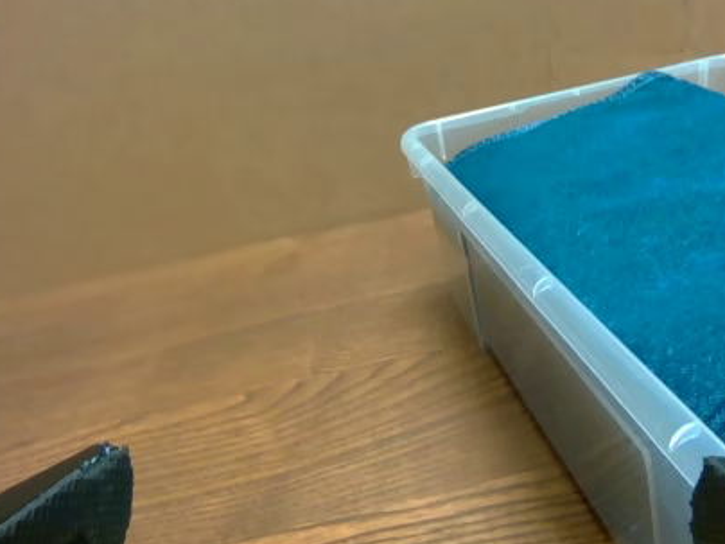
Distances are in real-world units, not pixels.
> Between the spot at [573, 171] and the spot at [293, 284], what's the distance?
The distance is about 29.1 cm.
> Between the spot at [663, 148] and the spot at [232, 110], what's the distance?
The distance is about 40.0 cm.
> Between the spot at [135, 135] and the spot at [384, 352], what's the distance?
The distance is about 34.3 cm.
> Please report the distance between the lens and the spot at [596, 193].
Depth: 28.9 cm.
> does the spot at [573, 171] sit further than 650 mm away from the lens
No.
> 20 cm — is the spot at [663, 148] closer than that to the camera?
No.
